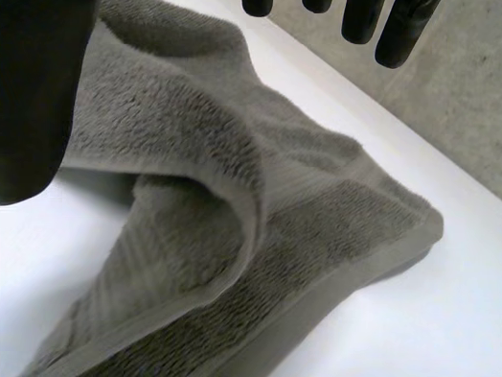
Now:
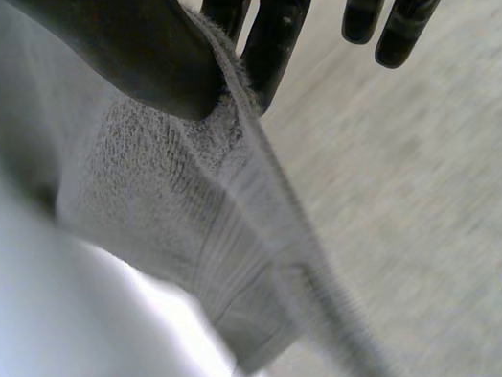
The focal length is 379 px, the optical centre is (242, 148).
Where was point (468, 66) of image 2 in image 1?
out of view
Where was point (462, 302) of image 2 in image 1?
out of view
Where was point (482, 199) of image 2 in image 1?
out of view
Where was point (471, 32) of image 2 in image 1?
out of view
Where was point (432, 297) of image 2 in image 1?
out of view
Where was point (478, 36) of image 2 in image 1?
out of view
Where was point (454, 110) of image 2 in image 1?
out of view
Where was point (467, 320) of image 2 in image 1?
out of view
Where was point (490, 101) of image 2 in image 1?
out of view
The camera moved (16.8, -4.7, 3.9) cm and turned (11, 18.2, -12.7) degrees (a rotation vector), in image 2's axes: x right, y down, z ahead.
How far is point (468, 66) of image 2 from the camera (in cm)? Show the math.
Match in image 1: out of view, so can't triangulate
Estimated depth ≈ 55.0 cm
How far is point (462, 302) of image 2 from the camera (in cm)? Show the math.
Match in image 1: out of view, so can't triangulate
Estimated depth ≈ 49.3 cm
